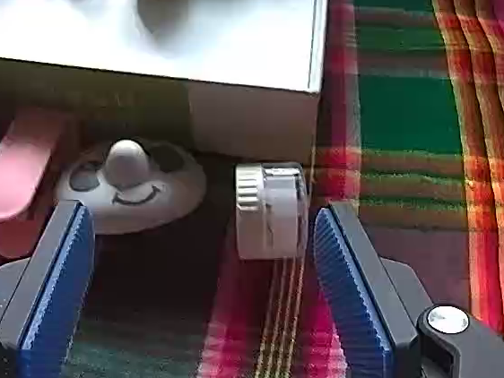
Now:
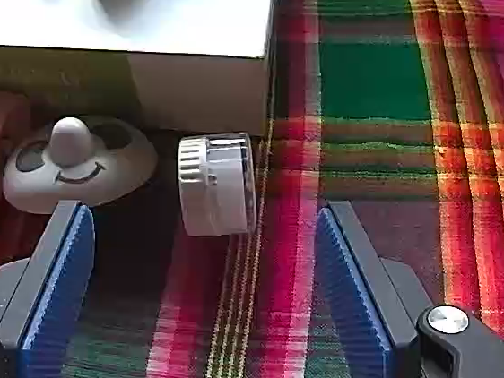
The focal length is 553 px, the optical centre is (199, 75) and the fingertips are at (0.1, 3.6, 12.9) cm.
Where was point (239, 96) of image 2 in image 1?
[293, 127]
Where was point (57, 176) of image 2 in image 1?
[114, 198]
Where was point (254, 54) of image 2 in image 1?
[309, 88]
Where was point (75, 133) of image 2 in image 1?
[133, 156]
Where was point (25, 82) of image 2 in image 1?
[73, 101]
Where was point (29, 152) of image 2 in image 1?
[82, 172]
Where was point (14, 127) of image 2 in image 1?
[63, 145]
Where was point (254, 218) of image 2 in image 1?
[303, 244]
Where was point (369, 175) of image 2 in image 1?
[404, 205]
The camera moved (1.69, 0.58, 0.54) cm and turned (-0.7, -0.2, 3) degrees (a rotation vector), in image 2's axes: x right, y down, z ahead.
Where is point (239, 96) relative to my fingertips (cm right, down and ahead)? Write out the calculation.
Match in image 1: (293, 127)
Lens distortion: small
Without the rotation = (293, 127) rotated by (0.7, 0.2, -3) degrees = (297, 115)
Parallax in x = 297 − 239 = 58 px
Pixels from centre = 297 − 199 = 98 px
Depth = (focal length × move right − pixels from centre × move ahead) / parallax = (553 × 1.69 − 98 × 0.54) / 58 = (934.57 − 52.92) / 58 = 881.65 / 58 = 15.2 cm
Right of the camera = (x − centre x) × depth / focal length = (239 − 199) × 15.2 / 553 = 1.1 cm
Down from the camera = (y − centre y) × depth / focal length = (96 − 75) × 15.2 / 553 = 0.6 cm
Offset = (right, down, depth) − fingertips = (1.1, 0.6, 15.2) − (0.1, 3.6, 12.9) = (1.0, -3.0, 2.3) cm
Between the fingers? no
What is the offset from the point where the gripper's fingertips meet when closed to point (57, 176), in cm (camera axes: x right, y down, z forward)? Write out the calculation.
Match in image 1: (114, 198)
Lens distortion: small
Without the rotation = (114, 198) rotated by (0.7, 0.2, -3) degrees = (123, 195)
Parallax in x = 123 − 57 = 66 px
Pixels from centre = 123 − 199 = -76 px
Depth = (focal length × move right − pixels from centre × move ahead) / parallax = (553 × 1.69 − (-76) × 0.54) / 66 = (934.57 − (-41.04)) / 66 = 975.61 / 66 = 14.8 cm
Right of the camera = (x − centre x) × depth / focal length = (57 − 199) × 14.8 / 553 = -3.8 cm
Down from the camera = (y − centre y) × depth / focal length = (176 − 75) × 14.8 / 553 = 2.7 cm
Offset = (right, down, depth) − fingertips = (-3.8, 2.7, 14.8) − (0.1, 3.6, 12.9) = (-3.9, -0.9, 1.9) cm
Between the fingers? no
